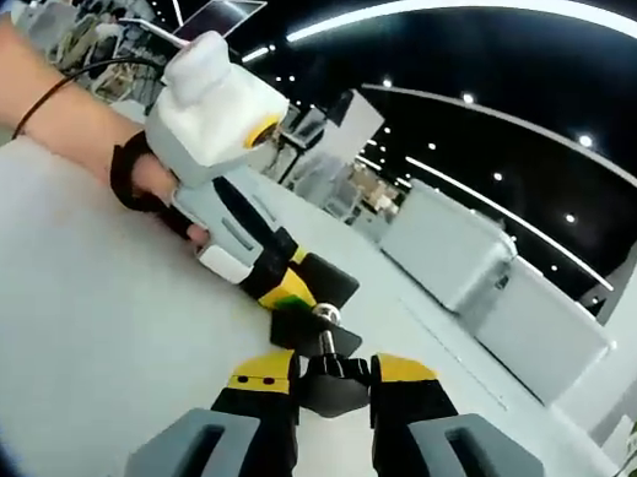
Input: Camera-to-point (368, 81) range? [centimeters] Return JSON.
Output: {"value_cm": 408.8}
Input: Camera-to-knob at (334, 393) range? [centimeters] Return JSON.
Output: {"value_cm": 9.5}
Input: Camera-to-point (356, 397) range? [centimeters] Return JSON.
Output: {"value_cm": 9.6}
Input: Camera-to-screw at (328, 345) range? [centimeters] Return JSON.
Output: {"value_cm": 13.7}
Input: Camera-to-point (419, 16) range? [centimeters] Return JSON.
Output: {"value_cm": 198.4}
